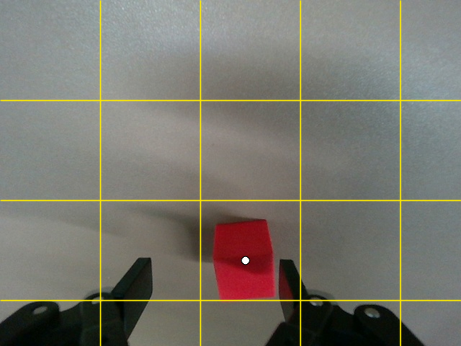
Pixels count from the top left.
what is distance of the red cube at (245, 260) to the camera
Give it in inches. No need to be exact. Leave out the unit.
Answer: 6
